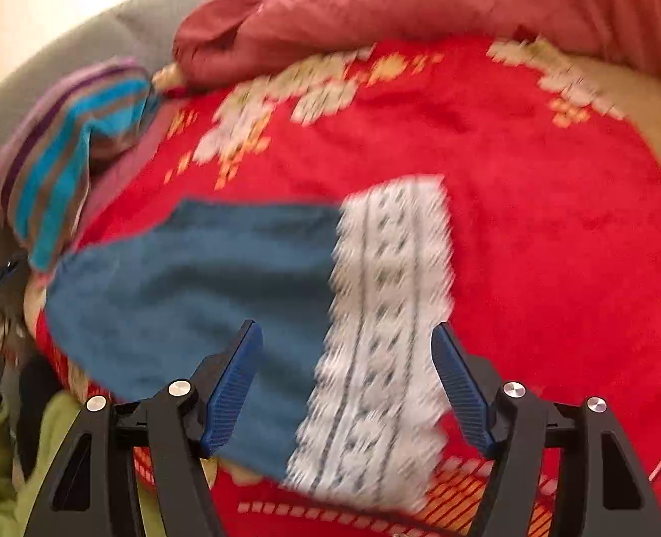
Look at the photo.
What's the depth to the spot at <545, 470>?
Answer: about 9.1 cm
Find the distance between the spot at <350, 304> and the camera.
Answer: about 18.9 cm
What is the depth value of the spot at <536, 166>?
Answer: about 19.5 cm
So how far away from us is the spot at <607, 188> in this picture?
Answer: about 15.3 cm
How long would a straight line from the spot at <536, 166> to the spot at <350, 304> be?
Answer: about 18.2 cm
